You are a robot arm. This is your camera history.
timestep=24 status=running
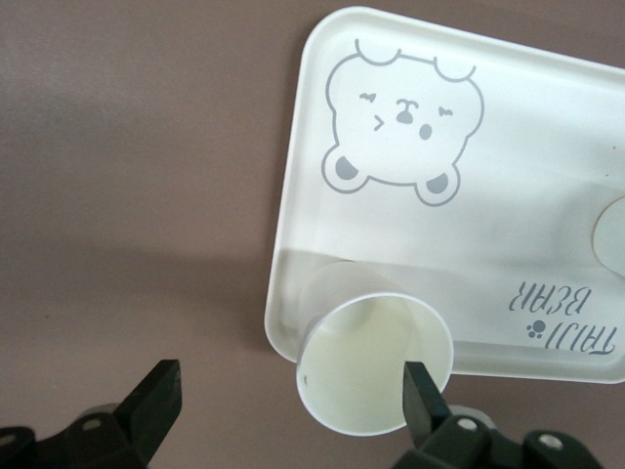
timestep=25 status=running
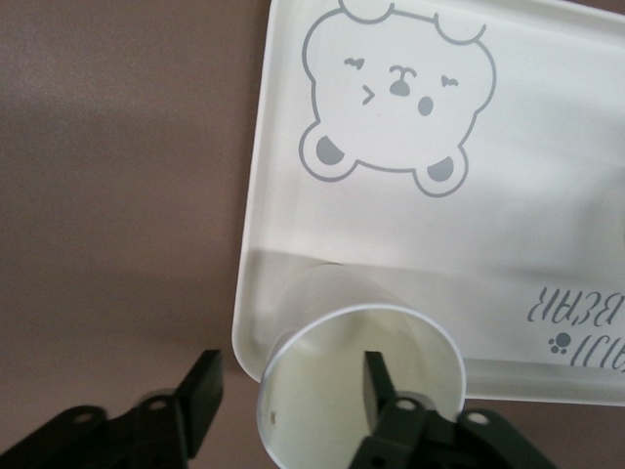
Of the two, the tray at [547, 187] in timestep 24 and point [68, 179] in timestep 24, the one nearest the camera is point [68, 179] in timestep 24.
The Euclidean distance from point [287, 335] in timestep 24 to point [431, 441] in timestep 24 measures 6 inches.
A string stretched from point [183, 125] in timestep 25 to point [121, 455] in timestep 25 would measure 6 inches.
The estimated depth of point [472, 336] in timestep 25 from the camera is 9 inches.
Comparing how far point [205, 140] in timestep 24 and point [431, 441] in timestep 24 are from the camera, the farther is point [205, 140] in timestep 24.
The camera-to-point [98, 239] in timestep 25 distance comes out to 8 inches.
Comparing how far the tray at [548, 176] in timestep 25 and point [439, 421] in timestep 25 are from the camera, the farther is the tray at [548, 176] in timestep 25.
